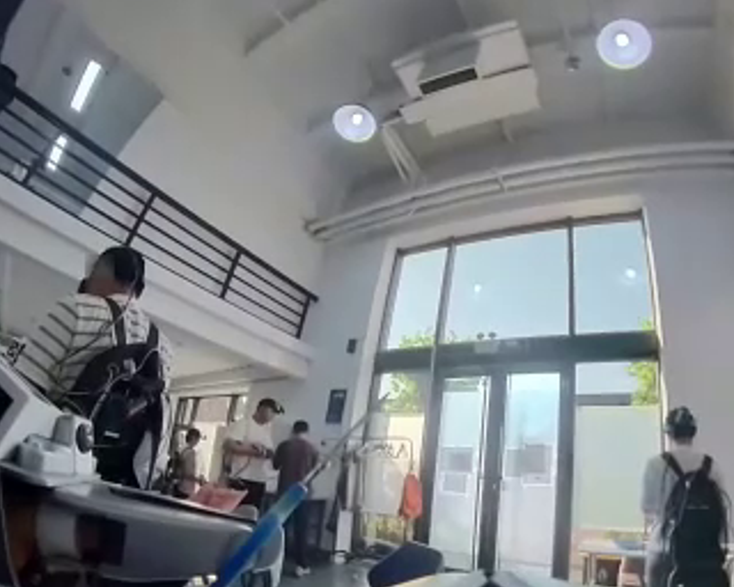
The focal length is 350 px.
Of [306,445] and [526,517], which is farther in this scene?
[306,445]

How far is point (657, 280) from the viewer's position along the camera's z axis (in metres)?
2.726

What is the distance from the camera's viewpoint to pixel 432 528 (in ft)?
10.157

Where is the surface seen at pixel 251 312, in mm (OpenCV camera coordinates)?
(-1579, 221, 5013)

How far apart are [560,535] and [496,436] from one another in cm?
122.4

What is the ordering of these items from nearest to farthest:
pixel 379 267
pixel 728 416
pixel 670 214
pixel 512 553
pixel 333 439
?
pixel 728 416 < pixel 512 553 < pixel 670 214 < pixel 333 439 < pixel 379 267

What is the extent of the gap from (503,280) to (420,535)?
3198 mm

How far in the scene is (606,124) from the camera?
389.0cm

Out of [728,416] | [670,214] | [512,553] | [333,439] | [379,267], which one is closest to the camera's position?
[728,416]

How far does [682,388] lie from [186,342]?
5.650m

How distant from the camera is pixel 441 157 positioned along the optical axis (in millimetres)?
5356

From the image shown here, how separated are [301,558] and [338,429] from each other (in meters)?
1.589

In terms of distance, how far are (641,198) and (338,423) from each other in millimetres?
4600

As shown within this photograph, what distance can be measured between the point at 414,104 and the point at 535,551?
5.045 meters

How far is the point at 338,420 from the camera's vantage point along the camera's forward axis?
426.5cm

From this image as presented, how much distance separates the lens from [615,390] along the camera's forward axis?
2.659m

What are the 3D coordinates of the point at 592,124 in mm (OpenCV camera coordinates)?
(2741, -2479, 4021)

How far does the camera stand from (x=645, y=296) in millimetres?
2923

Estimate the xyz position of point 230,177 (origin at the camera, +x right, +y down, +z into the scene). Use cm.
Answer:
(-186.8, -158.7, 504.2)

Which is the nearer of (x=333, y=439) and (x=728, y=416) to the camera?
(x=728, y=416)

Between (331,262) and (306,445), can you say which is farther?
(331,262)

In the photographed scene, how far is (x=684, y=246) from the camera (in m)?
2.696

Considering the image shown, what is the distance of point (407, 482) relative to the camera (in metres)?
3.086
